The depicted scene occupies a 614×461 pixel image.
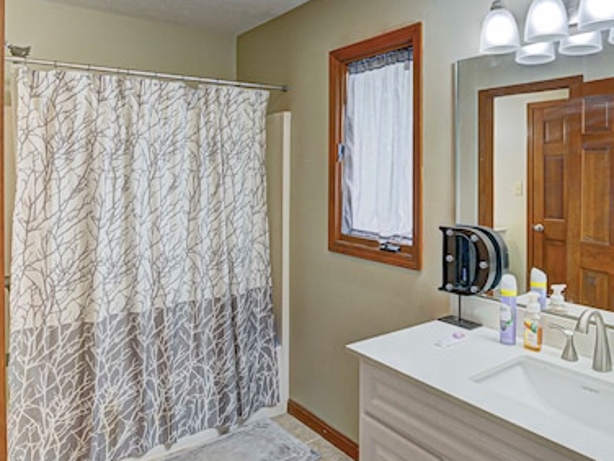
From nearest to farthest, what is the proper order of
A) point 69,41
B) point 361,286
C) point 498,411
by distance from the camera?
point 498,411, point 361,286, point 69,41

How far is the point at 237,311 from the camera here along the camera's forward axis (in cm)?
300

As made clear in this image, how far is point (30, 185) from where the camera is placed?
2.35 metres

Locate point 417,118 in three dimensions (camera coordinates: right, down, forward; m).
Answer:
(0.49, -0.49, 2.14)

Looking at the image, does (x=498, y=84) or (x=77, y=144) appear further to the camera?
(x=77, y=144)

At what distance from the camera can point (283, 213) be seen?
3088 mm

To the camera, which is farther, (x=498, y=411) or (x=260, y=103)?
(x=260, y=103)

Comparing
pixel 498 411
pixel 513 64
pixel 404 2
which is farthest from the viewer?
pixel 404 2

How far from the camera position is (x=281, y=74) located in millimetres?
3068

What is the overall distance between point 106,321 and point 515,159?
203cm

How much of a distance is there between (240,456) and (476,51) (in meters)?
2.26

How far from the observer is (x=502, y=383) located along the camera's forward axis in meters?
1.57

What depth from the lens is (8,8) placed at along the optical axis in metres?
2.84

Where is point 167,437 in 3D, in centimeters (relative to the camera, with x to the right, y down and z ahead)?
(-71, 106, 280)

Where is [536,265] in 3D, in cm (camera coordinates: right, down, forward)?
(81, 12, 174)

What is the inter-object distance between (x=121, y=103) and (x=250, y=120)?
73 cm

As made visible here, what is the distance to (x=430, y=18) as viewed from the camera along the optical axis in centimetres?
203

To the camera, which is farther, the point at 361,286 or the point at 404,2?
the point at 361,286

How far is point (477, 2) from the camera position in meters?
1.82

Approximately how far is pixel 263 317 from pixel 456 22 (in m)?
2.00

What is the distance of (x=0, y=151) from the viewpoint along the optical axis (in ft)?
2.59

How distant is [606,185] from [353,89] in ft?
4.66

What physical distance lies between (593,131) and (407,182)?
937 millimetres
